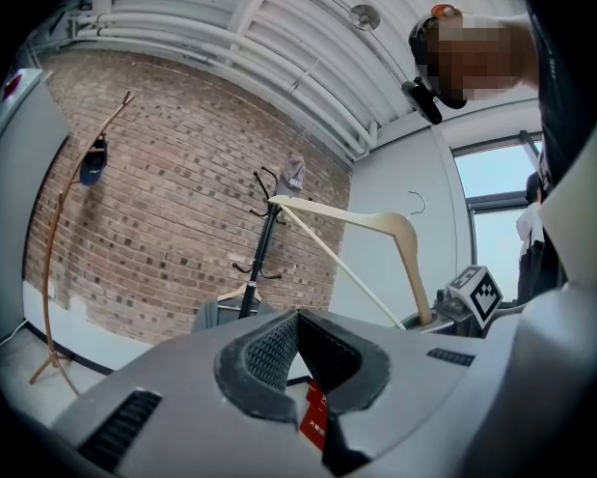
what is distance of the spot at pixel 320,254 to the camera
The spot at pixel 320,254 sits about 1400 mm away.
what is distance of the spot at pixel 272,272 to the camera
The spot at pixel 272,272 sits about 1106 mm away.
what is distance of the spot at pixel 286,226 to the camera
The spot at pixel 286,226 sits about 1203 mm away.
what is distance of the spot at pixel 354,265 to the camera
The spot at pixel 354,265 sits about 1414 mm away.
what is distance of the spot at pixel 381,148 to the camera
The spot at pixel 381,148 sits about 1559 mm away.
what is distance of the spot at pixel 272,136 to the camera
The spot at pixel 272,136 sits about 1165 mm away.
